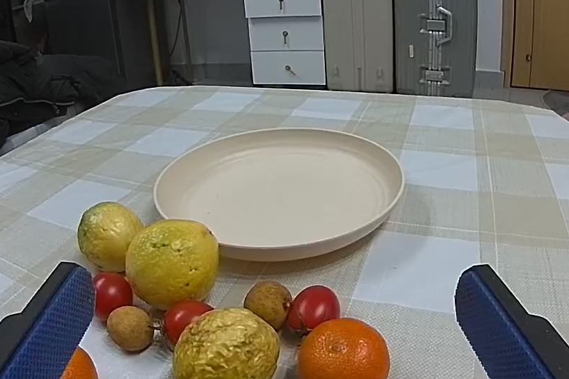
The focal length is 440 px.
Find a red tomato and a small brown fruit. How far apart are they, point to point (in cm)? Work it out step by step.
Red tomato: at (316, 303), depth ≈ 22.8 cm
Small brown fruit: at (268, 297), depth ≈ 23.0 cm
Difference across the image ≈ 2.6 cm
Depth difference = 23.0 - 22.8 = 0.2 cm
Straight-line distance = sqrt(difference across the image^2 + depth difference^2) = sqrt(2.6^2 + 0.2^2) = 2.6 cm
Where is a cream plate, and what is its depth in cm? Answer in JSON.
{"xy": [276, 194], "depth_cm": 37.9}
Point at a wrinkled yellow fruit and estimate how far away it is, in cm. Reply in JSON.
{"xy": [106, 229], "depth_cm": 27.4}
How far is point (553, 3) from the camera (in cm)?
257.6
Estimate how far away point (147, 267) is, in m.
0.233
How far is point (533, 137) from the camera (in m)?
0.456
